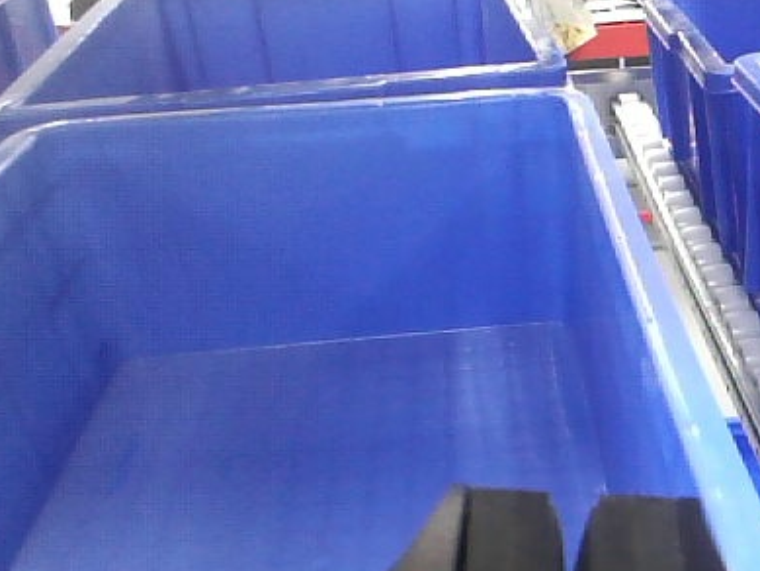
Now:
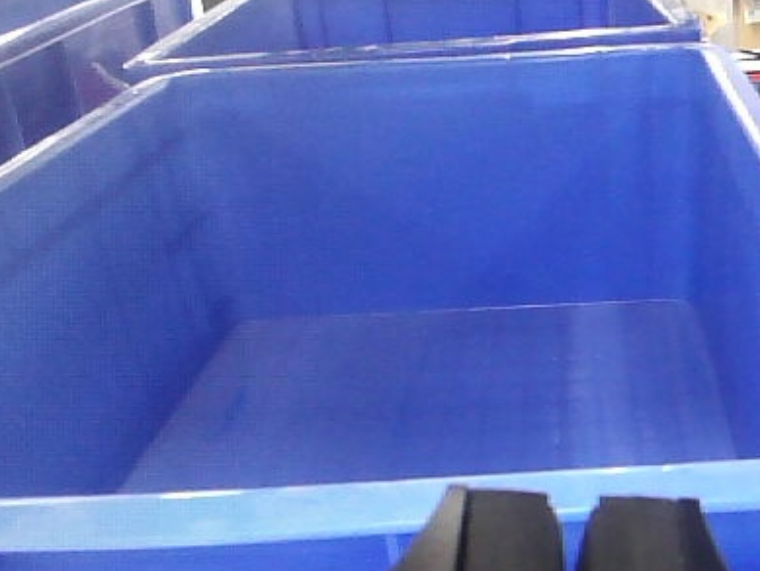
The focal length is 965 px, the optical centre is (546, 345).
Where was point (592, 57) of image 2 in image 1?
[464, 103]
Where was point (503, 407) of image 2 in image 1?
[392, 444]
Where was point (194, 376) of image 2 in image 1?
[83, 424]
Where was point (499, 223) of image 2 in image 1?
[381, 258]
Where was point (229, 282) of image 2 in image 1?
[113, 324]
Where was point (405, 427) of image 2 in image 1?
[298, 469]
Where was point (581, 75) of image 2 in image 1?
[453, 120]
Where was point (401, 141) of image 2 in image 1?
[280, 185]
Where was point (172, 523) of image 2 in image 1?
out of view
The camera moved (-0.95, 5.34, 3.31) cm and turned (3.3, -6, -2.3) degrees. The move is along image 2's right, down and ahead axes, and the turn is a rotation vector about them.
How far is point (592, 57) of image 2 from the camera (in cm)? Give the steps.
Same point in image 1: (464, 103)
Lens distortion: small
With the camera's turn undone = (464, 103) rotated by (-3.3, 6, 2.3) degrees = (574, 161)
Parallax in y = 161 - 57 = 104 px
Pixels from centre = 161 - 345 = -184 px
Depth = (focal length · move down - pixels from centre · move ahead) / parallax = (965 · 5.34 - (-184) · 3.31) / 104 = (5153.1 - (-609.04)) / 104 = 5762.14 / 104 = 55.4 cm
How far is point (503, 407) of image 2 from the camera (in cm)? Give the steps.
Same point in image 1: (392, 444)
Lens distortion: small
With the camera's turn undone = (392, 444) rotated by (-3.3, 6, 2.3) degrees = (489, 495)
Parallax in y = 495 - 407 = 88 px
Pixels from centre = 495 - 345 = 150 px
Depth = (focal length · move down - pixels from centre · move ahead) / parallax = (965 · 5.34 - 150 · 3.31) / 88 = (5153.1 - 496.5) / 88 = 4656.6 / 88 = 52.9 cm
